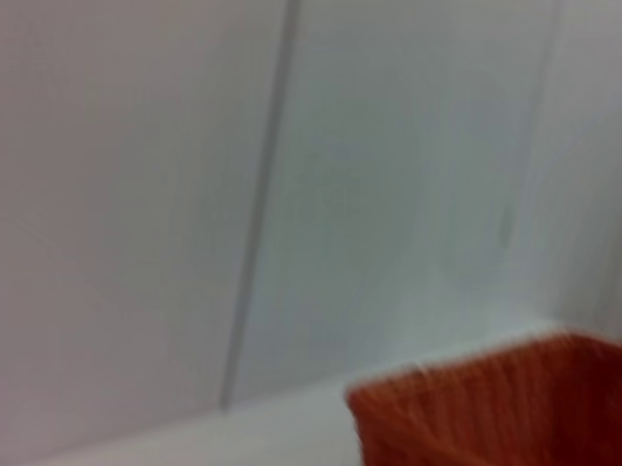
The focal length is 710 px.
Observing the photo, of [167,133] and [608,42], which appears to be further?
[608,42]

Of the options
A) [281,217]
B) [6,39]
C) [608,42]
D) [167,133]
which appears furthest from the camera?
[608,42]

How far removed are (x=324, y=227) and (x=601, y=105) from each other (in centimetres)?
43.1

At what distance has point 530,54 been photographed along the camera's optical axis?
0.69 m

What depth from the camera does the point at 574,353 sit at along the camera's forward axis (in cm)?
57.6

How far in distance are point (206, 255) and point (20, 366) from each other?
0.437ft

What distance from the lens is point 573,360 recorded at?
576mm

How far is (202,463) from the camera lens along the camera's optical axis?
1.625ft

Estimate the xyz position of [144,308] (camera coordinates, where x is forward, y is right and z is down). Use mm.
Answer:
(459, -108, 49)

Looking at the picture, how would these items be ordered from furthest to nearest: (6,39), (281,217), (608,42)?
1. (608,42)
2. (281,217)
3. (6,39)

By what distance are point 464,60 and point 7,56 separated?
40.0 cm

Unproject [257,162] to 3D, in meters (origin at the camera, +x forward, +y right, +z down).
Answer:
(0.484, -0.036, -0.048)

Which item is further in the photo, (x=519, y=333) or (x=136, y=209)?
(x=519, y=333)

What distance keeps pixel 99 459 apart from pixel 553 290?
22.89 inches

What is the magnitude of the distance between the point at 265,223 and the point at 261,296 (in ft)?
0.19

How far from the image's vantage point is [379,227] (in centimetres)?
59.8

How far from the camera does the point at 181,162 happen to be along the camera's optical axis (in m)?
0.43

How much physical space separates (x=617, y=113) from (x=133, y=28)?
647mm

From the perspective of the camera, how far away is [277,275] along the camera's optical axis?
0.53 metres

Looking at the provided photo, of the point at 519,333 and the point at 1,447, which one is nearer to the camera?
the point at 1,447

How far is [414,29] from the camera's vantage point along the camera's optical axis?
0.57 m

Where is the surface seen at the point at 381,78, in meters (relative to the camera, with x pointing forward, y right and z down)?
(0.552, 0.055, -0.119)

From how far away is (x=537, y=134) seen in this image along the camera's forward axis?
0.74 metres
